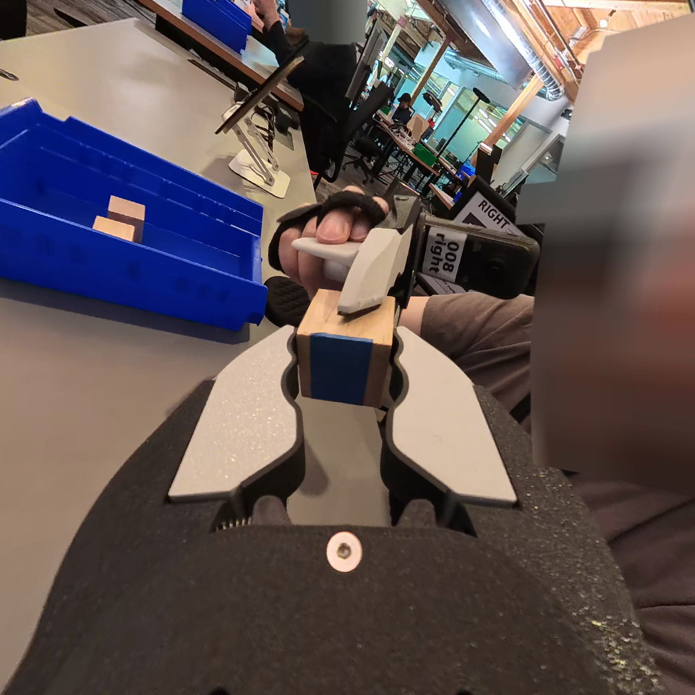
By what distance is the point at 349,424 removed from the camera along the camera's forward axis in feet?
1.404

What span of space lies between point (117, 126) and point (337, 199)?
806mm

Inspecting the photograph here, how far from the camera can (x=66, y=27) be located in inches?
90.82

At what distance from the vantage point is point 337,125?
1.826 m

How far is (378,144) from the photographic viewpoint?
15.007 feet

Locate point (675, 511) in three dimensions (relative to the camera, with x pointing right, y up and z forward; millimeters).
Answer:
(271, -136, 241)

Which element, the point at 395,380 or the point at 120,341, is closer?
the point at 395,380

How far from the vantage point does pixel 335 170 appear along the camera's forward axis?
2.059 metres

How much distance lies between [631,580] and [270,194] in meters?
0.997

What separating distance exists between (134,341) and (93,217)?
0.222 m

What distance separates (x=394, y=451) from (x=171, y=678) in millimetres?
51

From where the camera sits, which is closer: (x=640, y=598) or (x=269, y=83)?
(x=640, y=598)

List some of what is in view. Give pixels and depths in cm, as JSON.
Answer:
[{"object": "white stand", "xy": [259, 165], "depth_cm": 84.2}, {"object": "wooden cube", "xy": [344, 366], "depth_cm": 12.2}, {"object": "blue bin", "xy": [131, 270], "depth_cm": 31.3}, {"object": "grey bench", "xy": [94, 395], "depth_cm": 27.7}]

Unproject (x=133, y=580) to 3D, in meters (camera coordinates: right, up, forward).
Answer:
(-0.036, -0.039, 0.049)

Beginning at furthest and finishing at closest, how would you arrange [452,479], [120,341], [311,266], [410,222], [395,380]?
[120,341] → [311,266] → [410,222] → [395,380] → [452,479]

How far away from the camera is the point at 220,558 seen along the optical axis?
0.048 meters

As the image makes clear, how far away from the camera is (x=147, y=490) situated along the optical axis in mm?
62

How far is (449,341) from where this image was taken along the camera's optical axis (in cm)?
43.2
